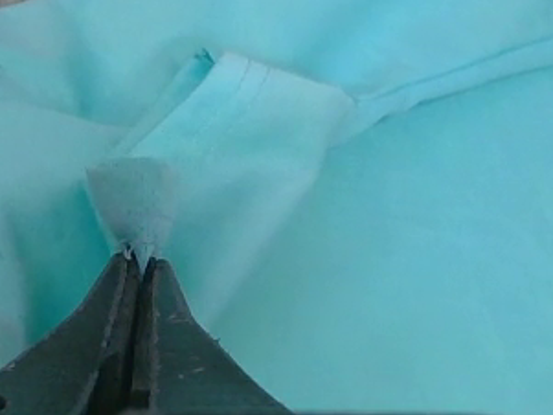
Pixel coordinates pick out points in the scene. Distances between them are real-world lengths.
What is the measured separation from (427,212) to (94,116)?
0.147 m

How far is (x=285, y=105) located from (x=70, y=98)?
0.251 feet

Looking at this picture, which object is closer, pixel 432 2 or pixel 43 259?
pixel 43 259

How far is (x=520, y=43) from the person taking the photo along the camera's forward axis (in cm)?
34.4

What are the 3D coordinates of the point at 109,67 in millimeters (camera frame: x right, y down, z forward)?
(-61, -51, 256)

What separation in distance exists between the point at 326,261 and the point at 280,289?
23 mm

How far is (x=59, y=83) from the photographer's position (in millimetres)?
249

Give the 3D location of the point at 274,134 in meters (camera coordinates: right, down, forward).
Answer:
(-0.001, -0.025, 0.246)

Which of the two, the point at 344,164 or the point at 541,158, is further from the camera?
the point at 541,158

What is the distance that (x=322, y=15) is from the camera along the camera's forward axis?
29.3 cm

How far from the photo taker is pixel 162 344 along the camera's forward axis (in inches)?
3.77

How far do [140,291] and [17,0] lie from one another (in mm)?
172

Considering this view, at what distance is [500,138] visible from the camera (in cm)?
33.8

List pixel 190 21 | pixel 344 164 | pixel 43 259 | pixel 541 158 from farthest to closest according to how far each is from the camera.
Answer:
pixel 541 158 → pixel 344 164 → pixel 190 21 → pixel 43 259

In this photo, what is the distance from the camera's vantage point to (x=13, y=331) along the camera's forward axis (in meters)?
0.215

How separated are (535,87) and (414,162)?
0.079 meters

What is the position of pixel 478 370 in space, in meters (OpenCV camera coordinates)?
(0.084, 0.069, 0.320)

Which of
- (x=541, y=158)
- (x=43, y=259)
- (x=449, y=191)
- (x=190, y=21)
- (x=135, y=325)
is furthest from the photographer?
(x=541, y=158)

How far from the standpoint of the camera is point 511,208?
1.103 ft

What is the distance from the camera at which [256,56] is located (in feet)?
0.912

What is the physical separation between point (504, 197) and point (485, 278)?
3.8 cm

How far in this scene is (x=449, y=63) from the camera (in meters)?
0.315

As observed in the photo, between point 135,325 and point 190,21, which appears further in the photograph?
point 190,21
